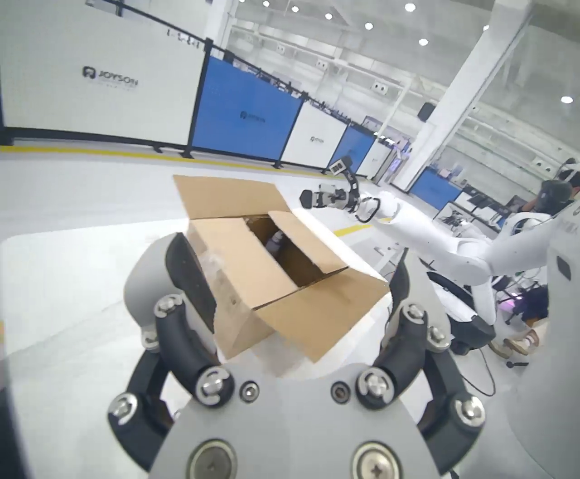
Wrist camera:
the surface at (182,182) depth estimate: 18.1 inches.
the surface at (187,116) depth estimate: 87.4 inches.
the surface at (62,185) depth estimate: 51.3 inches.
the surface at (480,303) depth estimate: 65.0 inches.
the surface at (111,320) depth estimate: 14.6 inches.
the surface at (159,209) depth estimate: 61.1 inches.
